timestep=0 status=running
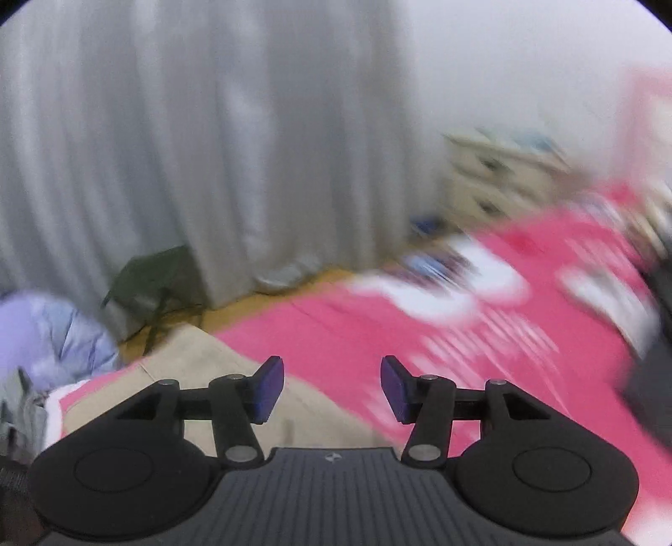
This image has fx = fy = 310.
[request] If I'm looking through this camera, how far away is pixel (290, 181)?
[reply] ~107.6 cm
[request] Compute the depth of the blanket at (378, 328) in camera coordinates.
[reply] ~28.6 cm
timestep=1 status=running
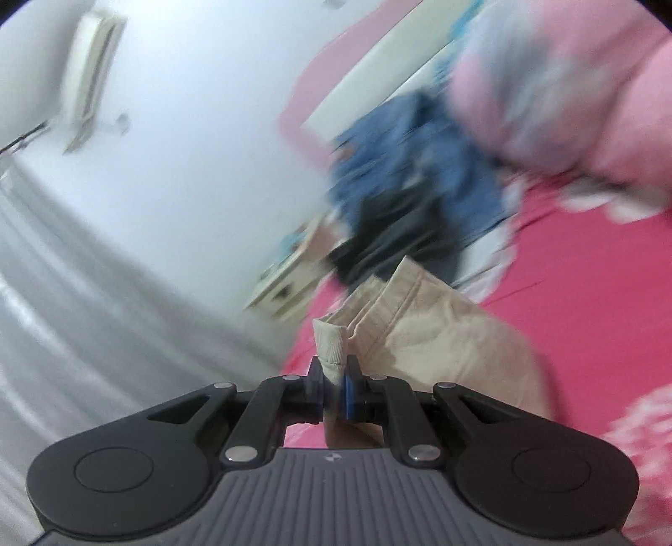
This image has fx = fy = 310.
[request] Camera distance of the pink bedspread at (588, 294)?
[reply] ~23.8 cm
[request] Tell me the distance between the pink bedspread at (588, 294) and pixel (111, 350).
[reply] ~162.1 cm
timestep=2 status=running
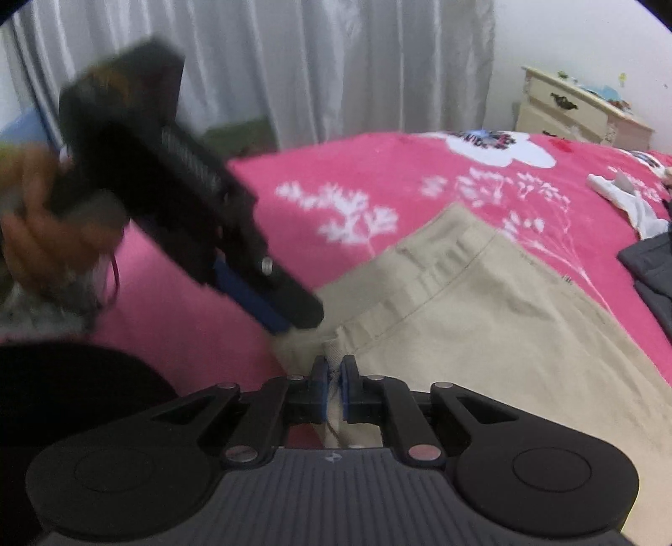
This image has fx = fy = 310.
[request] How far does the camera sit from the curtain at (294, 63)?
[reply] ~93.9 cm
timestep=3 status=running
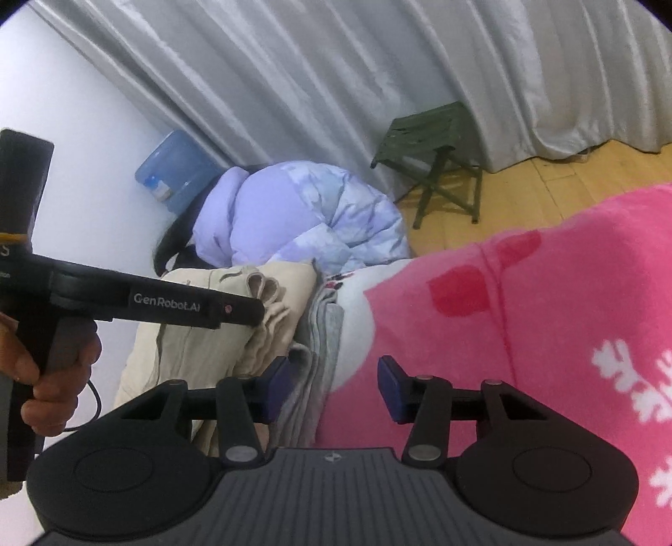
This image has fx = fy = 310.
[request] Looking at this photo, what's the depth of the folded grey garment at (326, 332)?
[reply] ~25.4 cm
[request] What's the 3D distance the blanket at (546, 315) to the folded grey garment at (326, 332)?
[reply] ~16.7 cm
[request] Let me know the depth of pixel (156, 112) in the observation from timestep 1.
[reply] ~121.0 cm
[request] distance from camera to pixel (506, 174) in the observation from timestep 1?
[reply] ~44.6 cm
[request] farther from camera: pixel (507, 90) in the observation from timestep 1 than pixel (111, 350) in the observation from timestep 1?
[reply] no
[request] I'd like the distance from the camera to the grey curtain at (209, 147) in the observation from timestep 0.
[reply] ~89.3 cm
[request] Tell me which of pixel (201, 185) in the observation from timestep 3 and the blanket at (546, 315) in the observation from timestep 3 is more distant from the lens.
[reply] pixel (201, 185) in the observation from timestep 3
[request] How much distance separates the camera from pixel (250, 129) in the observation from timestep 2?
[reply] ~105.9 cm
